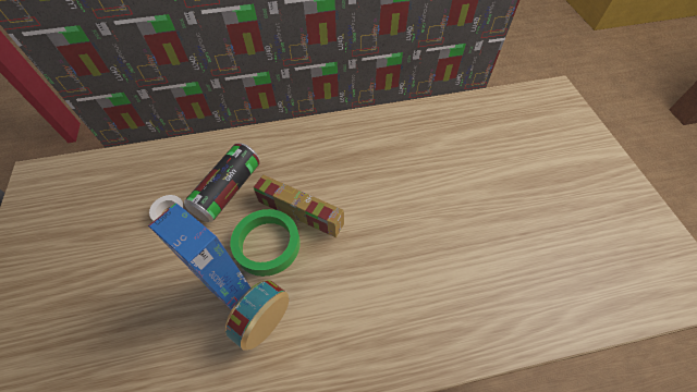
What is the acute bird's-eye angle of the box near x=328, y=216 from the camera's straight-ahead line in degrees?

62

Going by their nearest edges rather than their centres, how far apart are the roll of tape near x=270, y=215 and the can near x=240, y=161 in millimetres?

39

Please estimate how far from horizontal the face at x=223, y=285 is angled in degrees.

90

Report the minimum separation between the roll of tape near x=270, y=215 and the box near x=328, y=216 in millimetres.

8

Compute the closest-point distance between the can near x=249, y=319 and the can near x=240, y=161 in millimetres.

150

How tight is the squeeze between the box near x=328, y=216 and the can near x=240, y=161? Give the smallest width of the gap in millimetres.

33

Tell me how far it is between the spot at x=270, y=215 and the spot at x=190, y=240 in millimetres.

219

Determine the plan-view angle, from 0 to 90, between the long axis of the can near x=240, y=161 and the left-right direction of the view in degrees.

62

